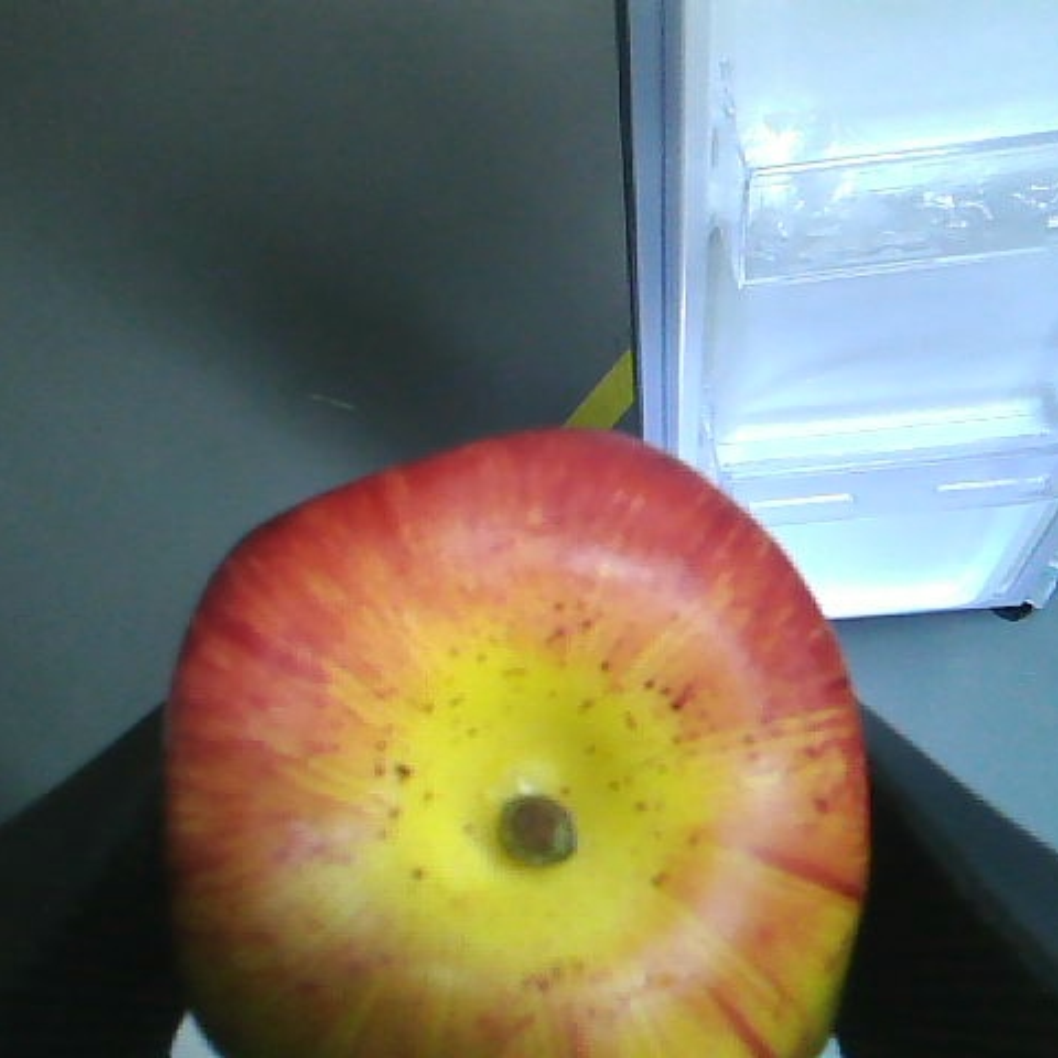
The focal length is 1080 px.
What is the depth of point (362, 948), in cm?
8.5
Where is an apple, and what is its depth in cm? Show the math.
Location: (516, 770)
Edges: (166, 743), (860, 743)
Span in the image = 860 - 166 = 694 px
Physical span ~ 6.1 cm
Depth = focal length * physical span / span in the image = 1080 * 6.1 / 694 = 9.5 cm
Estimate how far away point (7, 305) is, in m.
1.64
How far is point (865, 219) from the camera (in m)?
0.55
